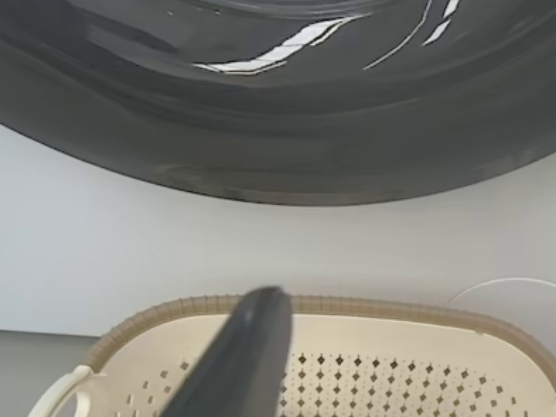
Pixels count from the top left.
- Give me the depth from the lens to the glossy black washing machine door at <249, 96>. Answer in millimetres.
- Estimated at 342 millimetres.
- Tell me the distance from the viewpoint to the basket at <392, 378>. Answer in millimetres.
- Its depth is about 465 millimetres.
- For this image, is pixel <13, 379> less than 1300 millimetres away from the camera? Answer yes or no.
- yes
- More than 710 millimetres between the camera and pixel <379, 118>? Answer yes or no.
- no
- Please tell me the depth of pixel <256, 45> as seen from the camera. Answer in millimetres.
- Roughly 337 millimetres.
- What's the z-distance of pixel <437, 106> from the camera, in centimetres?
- Somewhere near 32.4 centimetres.
